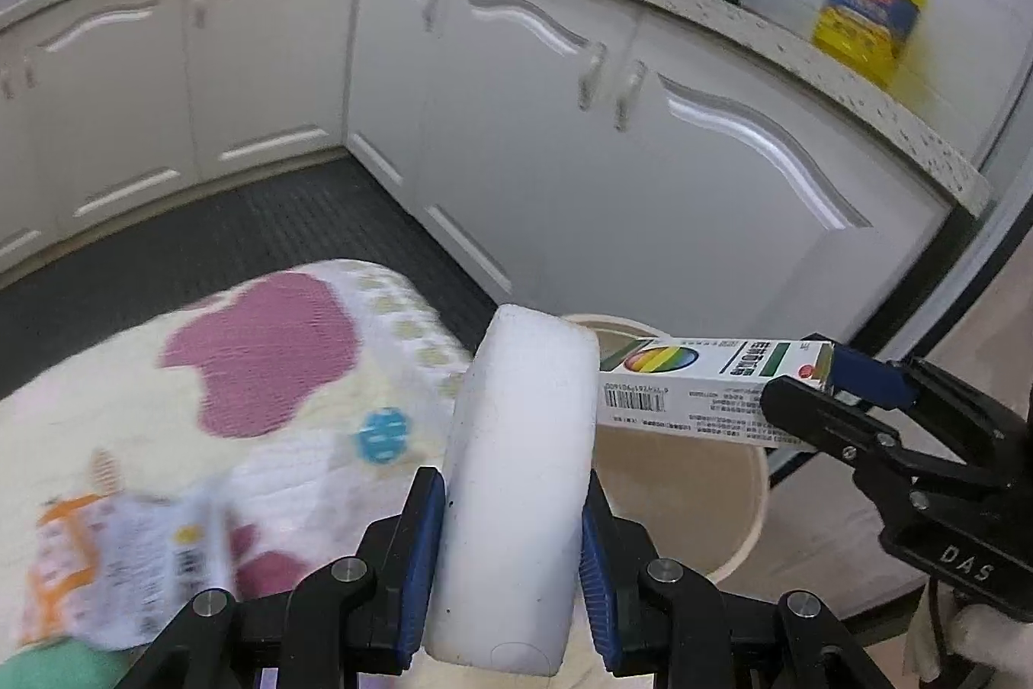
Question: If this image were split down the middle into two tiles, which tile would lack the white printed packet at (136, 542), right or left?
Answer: right

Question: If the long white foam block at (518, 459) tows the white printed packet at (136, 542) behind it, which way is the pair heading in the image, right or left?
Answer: right

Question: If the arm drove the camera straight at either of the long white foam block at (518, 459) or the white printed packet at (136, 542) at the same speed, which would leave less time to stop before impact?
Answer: the long white foam block

